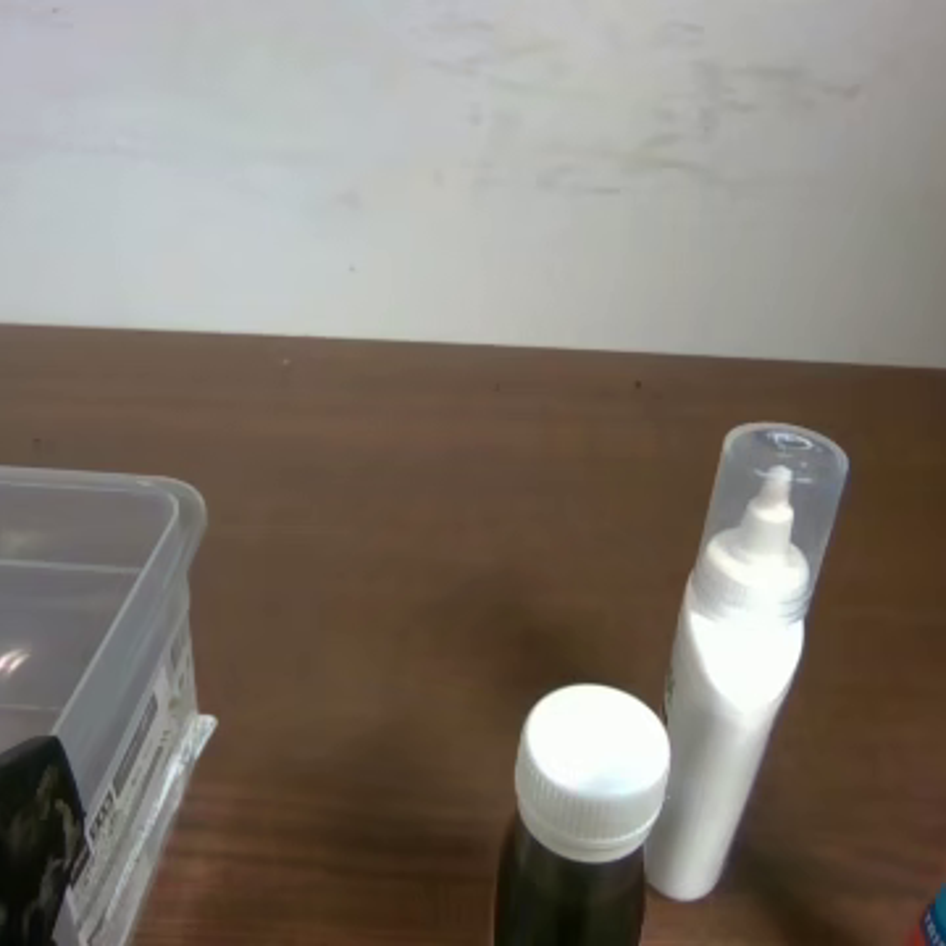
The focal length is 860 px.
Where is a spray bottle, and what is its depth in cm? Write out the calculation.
Pixel: (784, 469)
Endpoints: (673, 647), (791, 677)
Size in the image = √((791 - 673)² + (677 - 647)²) = 122 px
True size ≈ 2.9 cm
Depth = focal length × true size / size in the image = 860 × 2.9 / 122 = 20.4 cm
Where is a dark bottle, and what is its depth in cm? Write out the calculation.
Pixel: (595, 744)
Endpoints: (519, 810), (646, 832)
Size in the image = √((646 - 519)² + (832 - 810)²) = 129 px
True size ≈ 2.4 cm
Depth = focal length × true size / size in the image = 860 × 2.4 / 129 = 16.0 cm
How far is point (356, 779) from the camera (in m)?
0.29
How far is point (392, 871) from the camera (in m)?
0.26
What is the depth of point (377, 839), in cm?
27.0
